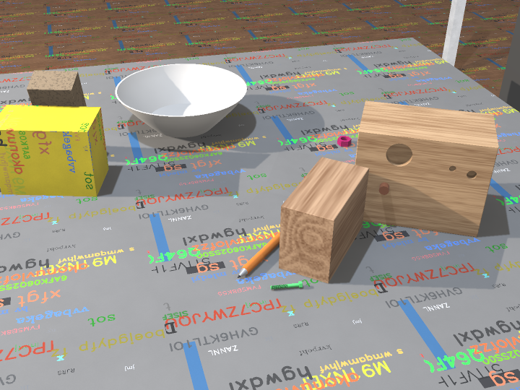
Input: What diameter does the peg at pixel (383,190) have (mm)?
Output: 8
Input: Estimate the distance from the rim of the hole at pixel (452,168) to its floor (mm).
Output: 3
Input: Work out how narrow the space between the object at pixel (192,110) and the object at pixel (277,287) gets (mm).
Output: 227
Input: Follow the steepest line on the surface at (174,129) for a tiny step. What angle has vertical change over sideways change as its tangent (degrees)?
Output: 47
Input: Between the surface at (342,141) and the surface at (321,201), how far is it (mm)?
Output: 210
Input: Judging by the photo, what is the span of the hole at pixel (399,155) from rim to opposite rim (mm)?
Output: 21
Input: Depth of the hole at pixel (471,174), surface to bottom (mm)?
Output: 6
